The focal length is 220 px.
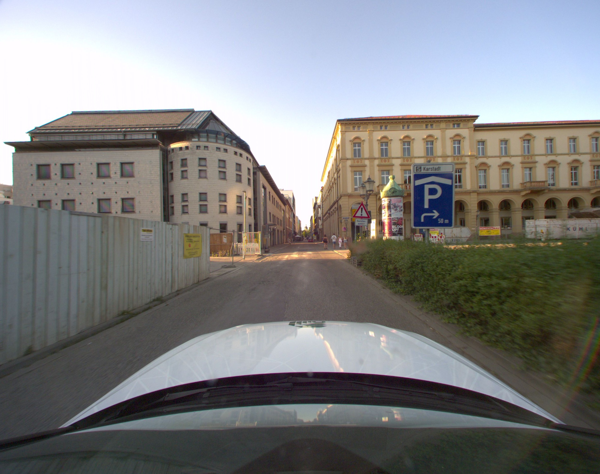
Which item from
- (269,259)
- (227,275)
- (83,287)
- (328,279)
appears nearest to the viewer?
(83,287)

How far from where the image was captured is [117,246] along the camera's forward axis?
4534mm

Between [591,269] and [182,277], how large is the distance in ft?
26.6

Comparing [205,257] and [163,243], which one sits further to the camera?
[205,257]

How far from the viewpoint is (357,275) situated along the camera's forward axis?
8.55 m

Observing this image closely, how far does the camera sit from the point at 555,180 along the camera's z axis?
32.2m

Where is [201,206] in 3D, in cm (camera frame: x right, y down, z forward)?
(-1072, -304, 2346)

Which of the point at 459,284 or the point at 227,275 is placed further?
the point at 227,275

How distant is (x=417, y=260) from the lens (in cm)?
433

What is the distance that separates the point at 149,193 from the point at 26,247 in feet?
77.2

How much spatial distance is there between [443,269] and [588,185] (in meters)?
48.5

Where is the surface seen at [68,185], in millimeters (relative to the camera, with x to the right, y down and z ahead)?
(-24019, -5024, 22851)

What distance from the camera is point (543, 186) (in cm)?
3092

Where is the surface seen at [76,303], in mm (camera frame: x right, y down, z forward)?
(-3753, 1106, 3698)

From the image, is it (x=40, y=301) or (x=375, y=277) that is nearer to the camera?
(x=40, y=301)

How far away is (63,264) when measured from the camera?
3.51 meters

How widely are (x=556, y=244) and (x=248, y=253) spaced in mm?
19087

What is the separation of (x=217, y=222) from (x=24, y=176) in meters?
19.8

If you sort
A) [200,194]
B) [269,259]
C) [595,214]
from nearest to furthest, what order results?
[269,259] < [200,194] < [595,214]

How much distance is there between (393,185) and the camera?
14579 millimetres

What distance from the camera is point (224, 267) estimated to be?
37.8 feet

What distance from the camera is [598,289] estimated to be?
166 cm

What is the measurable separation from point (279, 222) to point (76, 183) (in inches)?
1374
